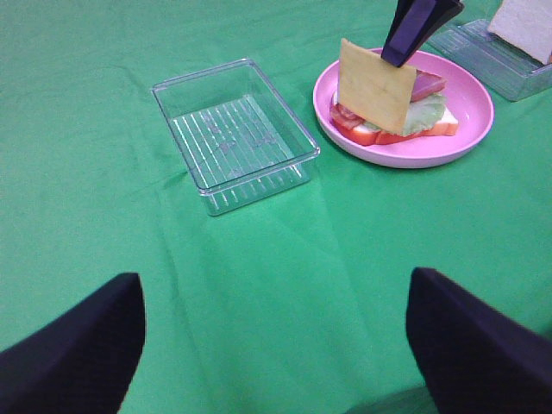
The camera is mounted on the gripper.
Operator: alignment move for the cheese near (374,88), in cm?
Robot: Just 11.3 cm to the right and 1.0 cm up.
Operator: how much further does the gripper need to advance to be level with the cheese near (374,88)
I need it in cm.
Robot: 36.3 cm or so.
